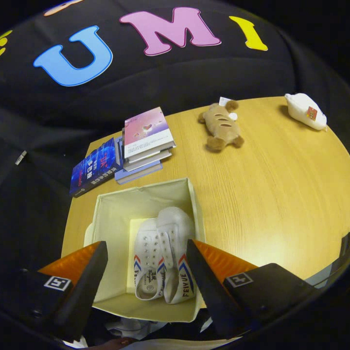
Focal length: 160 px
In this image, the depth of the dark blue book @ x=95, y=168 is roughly fifty-five centimetres.
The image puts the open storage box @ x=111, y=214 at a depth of thirty-three centimetres.
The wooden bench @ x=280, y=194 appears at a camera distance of thirty-six centimetres.
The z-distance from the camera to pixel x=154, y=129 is fifty-one centimetres.
